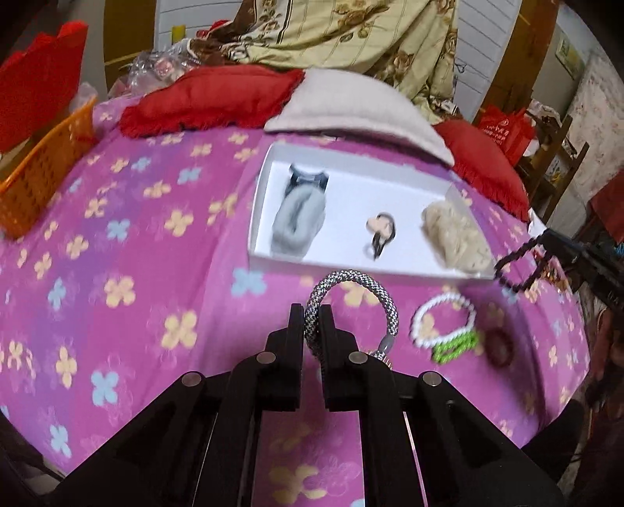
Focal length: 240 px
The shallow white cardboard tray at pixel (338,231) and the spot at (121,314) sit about 10 inches from each other.
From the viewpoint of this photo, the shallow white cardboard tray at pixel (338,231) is 12 inches away.
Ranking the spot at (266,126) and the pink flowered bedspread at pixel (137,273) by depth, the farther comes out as the spot at (266,126).
